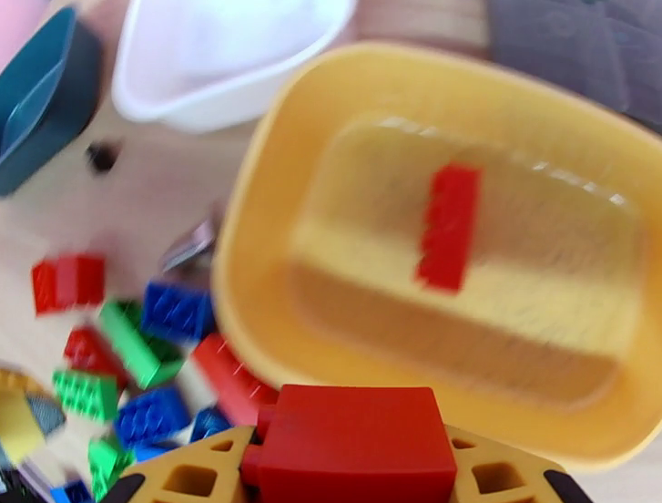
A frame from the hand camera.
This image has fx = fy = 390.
which nearer point (307,334) or point (85,244)	Point (307,334).
which nearer point (627,446) or point (293,198)	Point (627,446).
straight-line distance point (85,244) to point (307,334)	218 millimetres.
est. distance point (364,458) to point (87,61)	382 millimetres.
line length point (103,281) to point (293,198)	180 millimetres.
